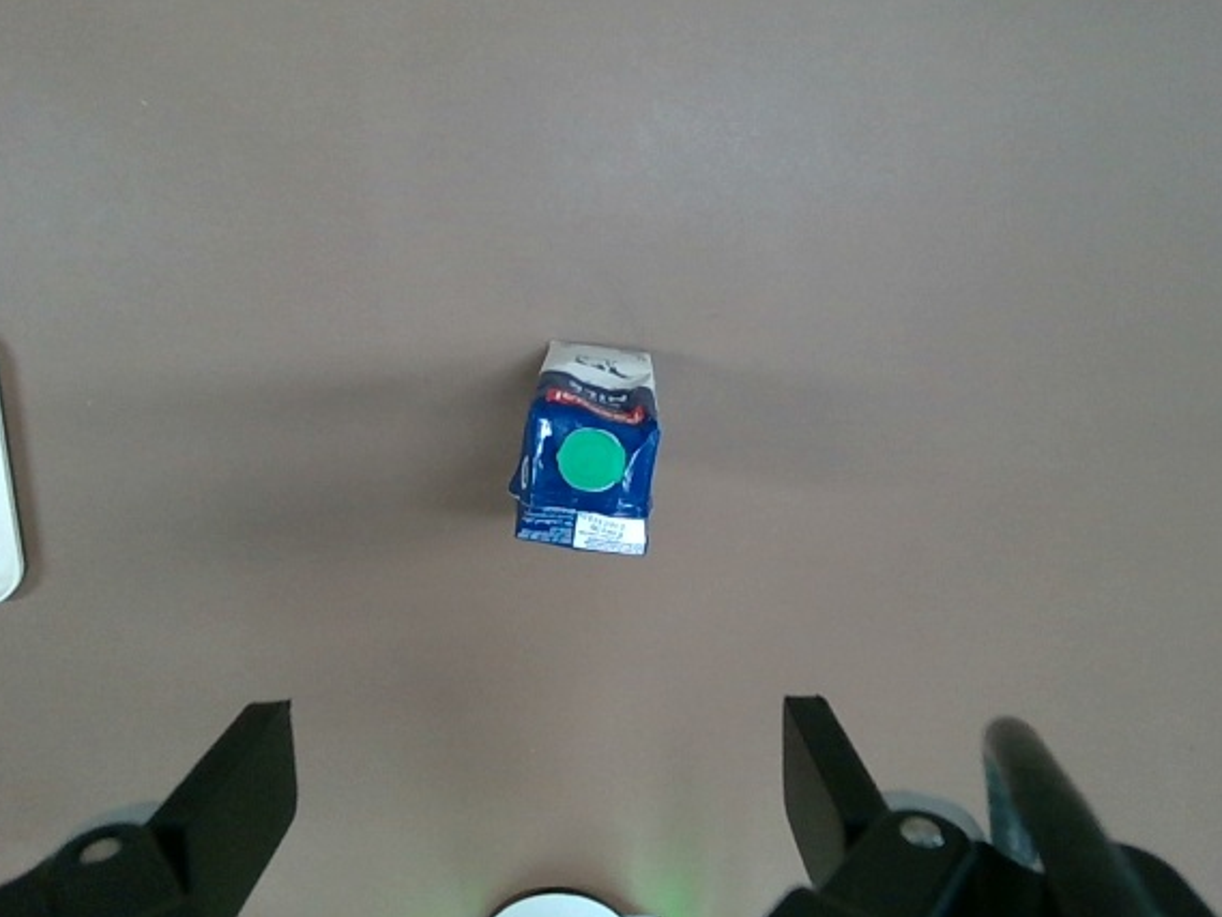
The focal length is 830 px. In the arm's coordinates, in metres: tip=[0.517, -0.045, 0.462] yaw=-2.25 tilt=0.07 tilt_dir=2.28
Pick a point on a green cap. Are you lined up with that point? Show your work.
Green cap: pixel (591, 458)
Spot straight below the gripper: (573, 427)
Gap right in the image ≈ 0.009 m
Gap up in the image ≈ -0.016 m
Image right, in the arm's axes = (cos(yaw), sin(yaw)) = (cos(-2.25), sin(-2.25)) = (-0.628, -0.778)
Image up, in the arm's axes = (-sin(yaw), cos(yaw)) = (0.778, -0.628)
Move = gap right × image right + gap up × image up = 0.009 × (-0.628, -0.778) + (-0.016) × (0.778, -0.628) = (-0.018, 0.003) m
Goal = tip + move = (0.517, -0.045) + (-0.018, 0.003) = (0.499, -0.042) m
Length of the move = √((-0.018)² + 0.003²) = 0.018 m
Lined up (within 0.02 m)? 0.018 < 0.02, so yes
